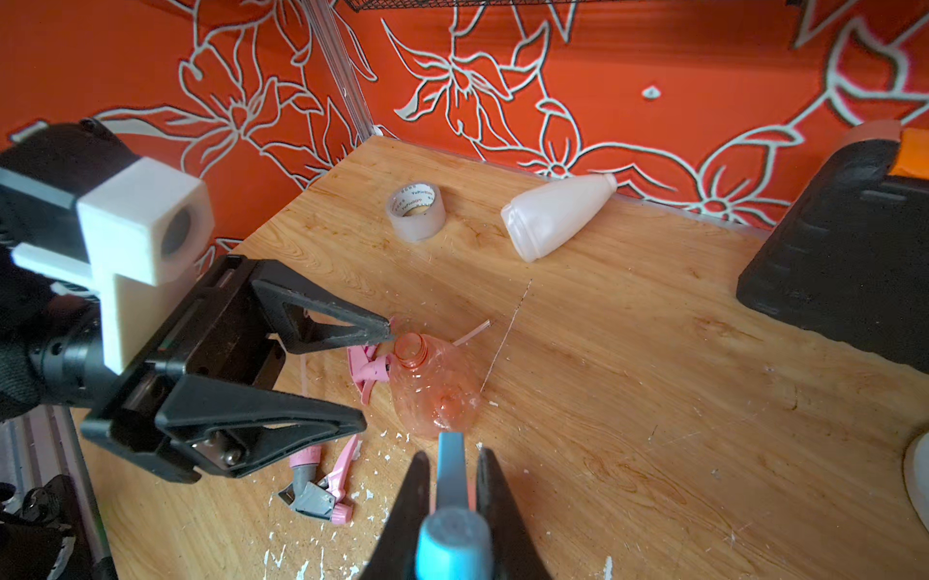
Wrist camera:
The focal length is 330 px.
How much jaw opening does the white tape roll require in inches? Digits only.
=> 3.4
